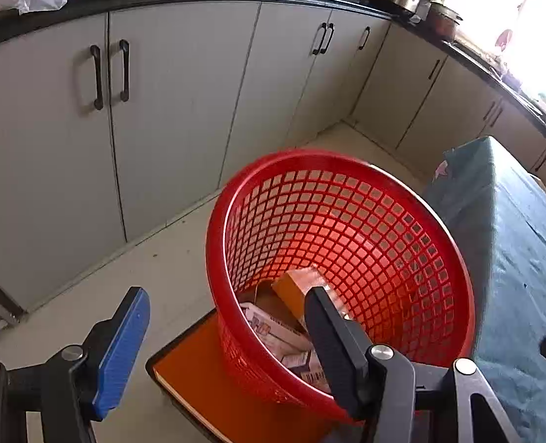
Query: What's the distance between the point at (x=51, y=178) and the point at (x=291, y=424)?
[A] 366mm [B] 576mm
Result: B
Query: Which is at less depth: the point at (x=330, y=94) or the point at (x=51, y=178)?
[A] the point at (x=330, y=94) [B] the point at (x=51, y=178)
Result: B
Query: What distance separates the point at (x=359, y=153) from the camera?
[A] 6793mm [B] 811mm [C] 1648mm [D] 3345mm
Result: C
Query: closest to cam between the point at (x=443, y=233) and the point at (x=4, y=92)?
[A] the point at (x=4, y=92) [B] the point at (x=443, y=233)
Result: B
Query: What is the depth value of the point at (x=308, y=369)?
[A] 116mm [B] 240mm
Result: B
